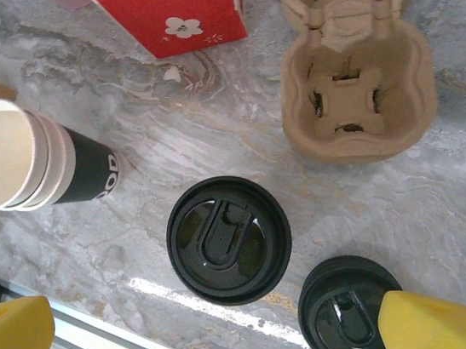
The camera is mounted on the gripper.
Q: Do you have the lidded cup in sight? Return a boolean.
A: true
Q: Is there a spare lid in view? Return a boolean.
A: true
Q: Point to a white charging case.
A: no white charging case in this image
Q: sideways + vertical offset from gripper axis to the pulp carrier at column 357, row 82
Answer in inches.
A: 4.9 inches to the right and 1.2 inches up
